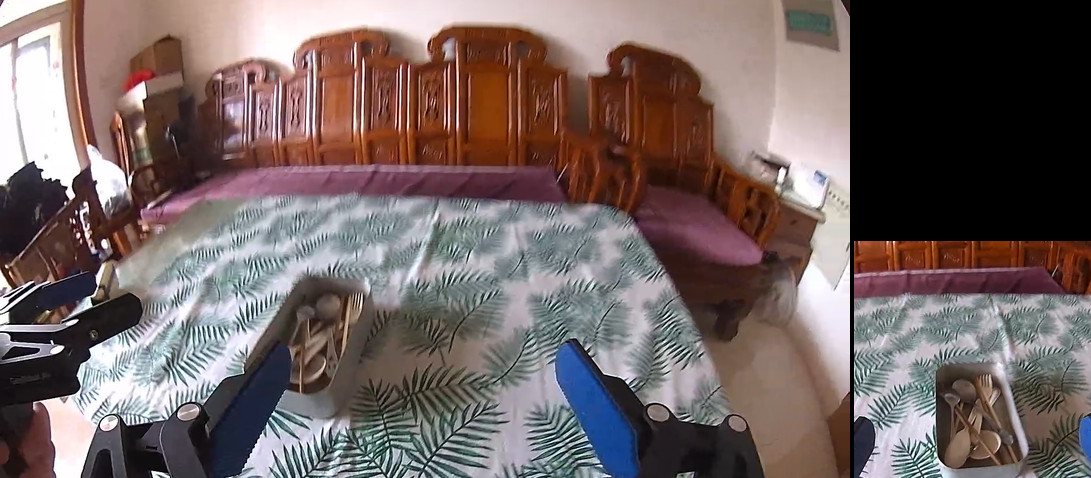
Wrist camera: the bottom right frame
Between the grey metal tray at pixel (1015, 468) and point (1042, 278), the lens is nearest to the grey metal tray at pixel (1015, 468).
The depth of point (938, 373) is 45.1 centimeters.
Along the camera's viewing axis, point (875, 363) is 53.7 centimeters out.
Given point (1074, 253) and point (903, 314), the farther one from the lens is point (1074, 253).
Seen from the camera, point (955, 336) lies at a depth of 62.7 centimeters.
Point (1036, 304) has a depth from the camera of 78.1 centimeters.
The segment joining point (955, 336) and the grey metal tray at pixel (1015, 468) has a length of 38.1 centimeters.
